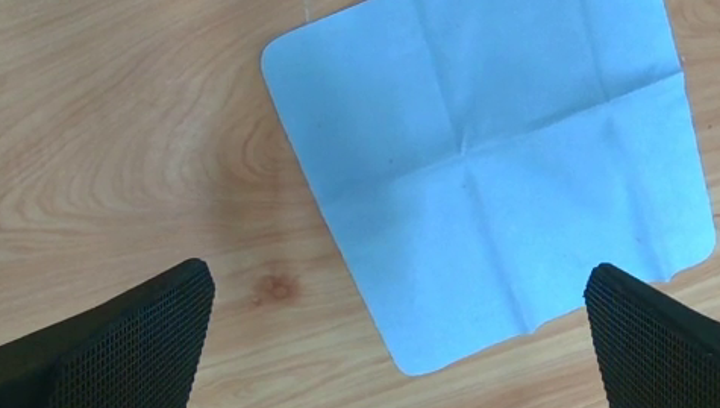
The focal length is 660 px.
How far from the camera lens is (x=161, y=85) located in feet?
0.719

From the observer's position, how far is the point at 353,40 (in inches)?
8.57

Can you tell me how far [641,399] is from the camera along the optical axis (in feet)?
0.368

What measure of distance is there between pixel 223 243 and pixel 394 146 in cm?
6.9

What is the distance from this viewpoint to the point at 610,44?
22.2 cm

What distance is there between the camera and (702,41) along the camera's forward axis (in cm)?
22.3

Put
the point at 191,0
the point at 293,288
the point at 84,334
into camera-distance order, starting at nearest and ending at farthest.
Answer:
the point at 84,334, the point at 191,0, the point at 293,288

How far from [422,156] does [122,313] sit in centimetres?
13.8

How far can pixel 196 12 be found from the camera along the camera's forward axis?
0.702ft

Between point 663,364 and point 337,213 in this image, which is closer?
point 663,364

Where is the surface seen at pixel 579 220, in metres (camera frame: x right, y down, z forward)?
(0.081, 0.006, 0.237)

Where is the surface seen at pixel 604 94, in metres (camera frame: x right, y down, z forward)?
(0.086, -0.039, 0.226)

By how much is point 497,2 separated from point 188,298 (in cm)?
14.4

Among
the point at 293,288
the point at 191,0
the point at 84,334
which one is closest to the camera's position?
the point at 84,334

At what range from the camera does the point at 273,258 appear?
0.773 feet

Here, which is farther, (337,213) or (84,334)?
(337,213)

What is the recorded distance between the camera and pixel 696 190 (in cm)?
23.6

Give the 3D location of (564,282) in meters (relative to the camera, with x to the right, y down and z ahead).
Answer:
(0.077, 0.030, 0.243)

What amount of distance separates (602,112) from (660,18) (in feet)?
0.123

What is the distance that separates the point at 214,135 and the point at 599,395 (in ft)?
0.583

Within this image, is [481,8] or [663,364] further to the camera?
[481,8]

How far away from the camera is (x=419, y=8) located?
21.6 cm

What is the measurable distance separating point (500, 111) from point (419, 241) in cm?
5.5
